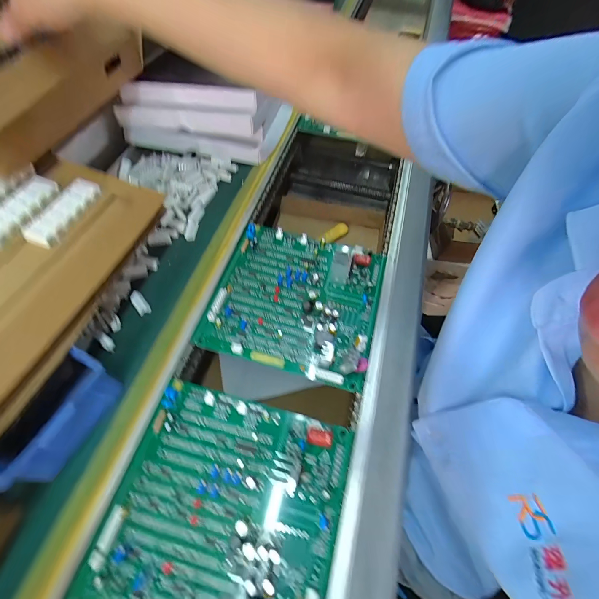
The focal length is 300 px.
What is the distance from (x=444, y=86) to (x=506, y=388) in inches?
8.21

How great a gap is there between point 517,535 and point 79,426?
12.89 inches

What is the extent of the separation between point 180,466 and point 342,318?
21.4 cm

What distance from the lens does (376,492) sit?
253mm

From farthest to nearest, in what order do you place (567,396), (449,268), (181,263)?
(449,268) > (181,263) > (567,396)

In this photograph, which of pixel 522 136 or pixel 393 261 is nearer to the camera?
pixel 522 136

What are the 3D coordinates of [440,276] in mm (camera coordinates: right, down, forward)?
(355, -59, 754)

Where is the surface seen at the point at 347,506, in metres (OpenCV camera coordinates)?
(0.041, 0.176, 0.256)

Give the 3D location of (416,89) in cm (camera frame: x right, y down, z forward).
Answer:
(8.1, -14.6, 20.9)

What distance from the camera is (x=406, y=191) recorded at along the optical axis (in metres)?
0.415

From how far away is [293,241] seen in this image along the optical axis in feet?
1.292

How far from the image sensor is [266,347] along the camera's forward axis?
32.4 cm

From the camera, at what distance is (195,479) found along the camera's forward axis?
0.860 ft

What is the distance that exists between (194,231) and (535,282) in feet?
1.171

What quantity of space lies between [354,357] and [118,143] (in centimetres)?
45.4

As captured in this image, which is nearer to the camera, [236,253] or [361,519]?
[361,519]

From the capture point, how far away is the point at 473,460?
217 millimetres

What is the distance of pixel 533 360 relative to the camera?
0.188 meters

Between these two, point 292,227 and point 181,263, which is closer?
point 181,263

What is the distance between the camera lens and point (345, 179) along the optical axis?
0.647 m

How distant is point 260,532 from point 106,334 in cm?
23.9

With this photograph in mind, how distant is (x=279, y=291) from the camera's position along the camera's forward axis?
0.357m

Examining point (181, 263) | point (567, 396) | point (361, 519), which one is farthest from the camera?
point (181, 263)
